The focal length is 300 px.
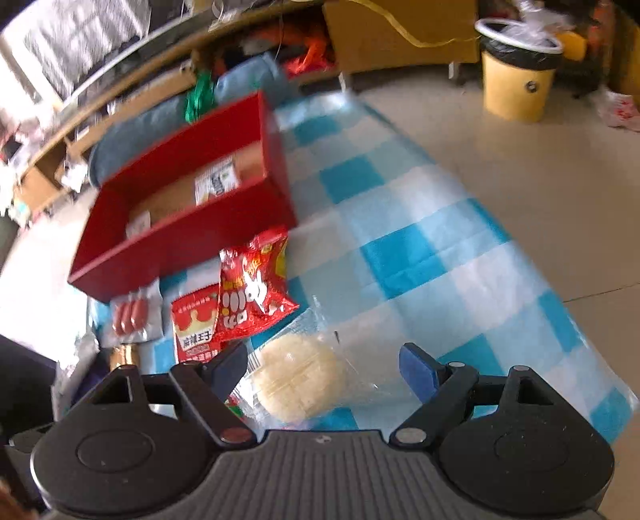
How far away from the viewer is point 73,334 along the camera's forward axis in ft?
1.04

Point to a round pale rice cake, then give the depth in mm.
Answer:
[298,380], 175 mm

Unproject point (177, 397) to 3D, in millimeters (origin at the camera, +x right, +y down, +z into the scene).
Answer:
(-44, 37, 78)

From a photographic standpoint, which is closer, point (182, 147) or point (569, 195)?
point (182, 147)

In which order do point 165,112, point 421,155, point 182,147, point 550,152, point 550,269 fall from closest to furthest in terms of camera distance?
point 421,155 → point 182,147 → point 165,112 → point 550,269 → point 550,152

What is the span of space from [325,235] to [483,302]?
0.15 m

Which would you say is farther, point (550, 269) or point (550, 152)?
point (550, 152)

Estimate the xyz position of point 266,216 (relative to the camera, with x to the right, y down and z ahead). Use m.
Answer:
(-0.050, -0.054, 0.258)

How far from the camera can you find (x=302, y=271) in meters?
0.26

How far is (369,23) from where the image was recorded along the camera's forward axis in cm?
57.4

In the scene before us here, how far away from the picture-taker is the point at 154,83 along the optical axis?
0.68 m

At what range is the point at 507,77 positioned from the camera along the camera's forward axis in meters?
0.55

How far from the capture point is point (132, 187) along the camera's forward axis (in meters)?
0.37

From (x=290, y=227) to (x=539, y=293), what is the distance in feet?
0.76

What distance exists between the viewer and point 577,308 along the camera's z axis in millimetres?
425

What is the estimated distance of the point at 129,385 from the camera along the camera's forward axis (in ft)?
0.23

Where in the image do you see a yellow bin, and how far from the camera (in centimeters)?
[516, 80], 53.4 centimeters

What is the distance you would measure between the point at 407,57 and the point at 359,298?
0.81 meters

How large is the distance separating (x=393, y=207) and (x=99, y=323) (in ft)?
1.25
